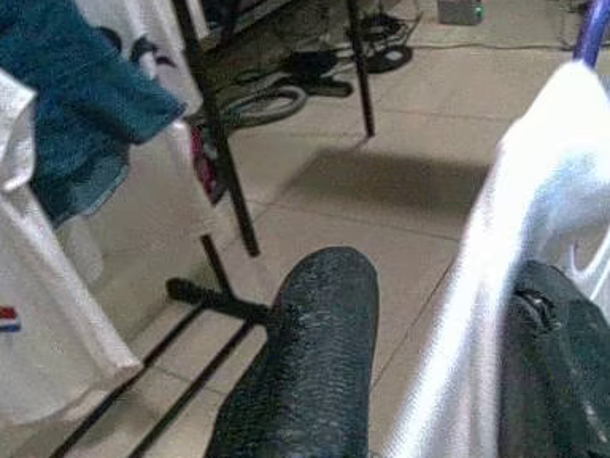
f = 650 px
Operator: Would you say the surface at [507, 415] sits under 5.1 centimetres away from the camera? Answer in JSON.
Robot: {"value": false}
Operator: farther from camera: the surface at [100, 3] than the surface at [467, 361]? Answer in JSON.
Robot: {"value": true}
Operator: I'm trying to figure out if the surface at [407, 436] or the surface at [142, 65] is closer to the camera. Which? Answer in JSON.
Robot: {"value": "surface at [407, 436]"}
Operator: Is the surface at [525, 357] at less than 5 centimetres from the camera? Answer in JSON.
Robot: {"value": false}
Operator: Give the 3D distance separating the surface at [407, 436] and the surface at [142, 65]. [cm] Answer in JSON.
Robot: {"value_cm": 97.2}
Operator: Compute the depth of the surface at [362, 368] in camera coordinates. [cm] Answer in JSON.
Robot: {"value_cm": 7.1}
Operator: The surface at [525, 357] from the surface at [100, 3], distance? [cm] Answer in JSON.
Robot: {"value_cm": 97.7}
